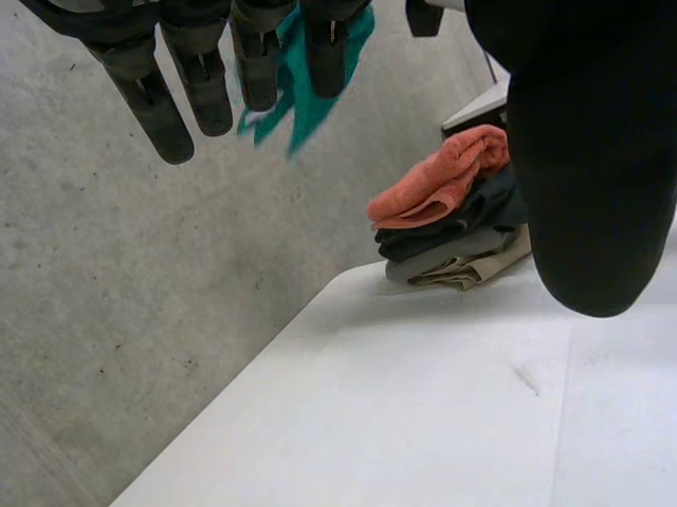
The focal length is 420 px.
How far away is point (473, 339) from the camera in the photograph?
50.0 centimetres

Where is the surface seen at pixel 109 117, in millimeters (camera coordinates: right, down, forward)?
(-370, -225, 663)

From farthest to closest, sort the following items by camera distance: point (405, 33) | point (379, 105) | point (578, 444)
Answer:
point (405, 33), point (379, 105), point (578, 444)

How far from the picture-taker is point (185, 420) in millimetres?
657

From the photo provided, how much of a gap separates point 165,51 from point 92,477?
2.338ft

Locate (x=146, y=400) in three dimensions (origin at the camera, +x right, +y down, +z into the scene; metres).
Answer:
(-0.289, 0.216, 0.618)

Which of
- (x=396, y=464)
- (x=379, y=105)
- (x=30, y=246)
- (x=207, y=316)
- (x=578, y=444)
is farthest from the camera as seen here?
(x=379, y=105)

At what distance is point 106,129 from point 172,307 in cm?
30.4

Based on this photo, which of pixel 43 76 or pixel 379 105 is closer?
pixel 43 76

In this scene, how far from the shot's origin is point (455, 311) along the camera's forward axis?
58.0 centimetres

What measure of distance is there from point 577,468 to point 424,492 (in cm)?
11.7

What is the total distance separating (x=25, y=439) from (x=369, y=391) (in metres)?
0.424

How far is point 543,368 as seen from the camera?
404 millimetres

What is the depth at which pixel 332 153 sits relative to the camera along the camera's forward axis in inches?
43.55

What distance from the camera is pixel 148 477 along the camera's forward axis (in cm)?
56.9

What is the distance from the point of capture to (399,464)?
0.379 meters

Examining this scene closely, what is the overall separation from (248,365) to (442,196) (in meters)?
0.461

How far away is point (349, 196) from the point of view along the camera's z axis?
112.7cm

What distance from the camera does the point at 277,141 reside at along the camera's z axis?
0.954m

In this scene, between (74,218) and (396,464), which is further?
(74,218)

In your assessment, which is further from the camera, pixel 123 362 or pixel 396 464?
pixel 123 362

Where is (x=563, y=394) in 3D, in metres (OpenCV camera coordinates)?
(0.197, 0.122, 0.363)

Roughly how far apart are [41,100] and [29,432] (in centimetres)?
45.3
